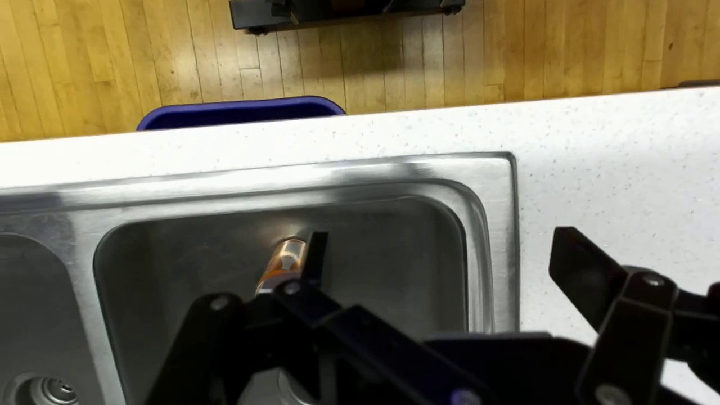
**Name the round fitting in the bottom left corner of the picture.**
A sink drain

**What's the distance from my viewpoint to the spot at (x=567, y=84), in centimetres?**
126.9cm

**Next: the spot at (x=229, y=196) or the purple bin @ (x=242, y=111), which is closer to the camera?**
The spot at (x=229, y=196)

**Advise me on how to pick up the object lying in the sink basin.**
Grip it gently around its sides and lift it straight up, keeping clear of the basin walls.

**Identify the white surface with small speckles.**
It is a countertop.

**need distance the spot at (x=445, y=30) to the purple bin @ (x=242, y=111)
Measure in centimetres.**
75.3cm

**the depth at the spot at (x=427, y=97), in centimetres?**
125.5cm

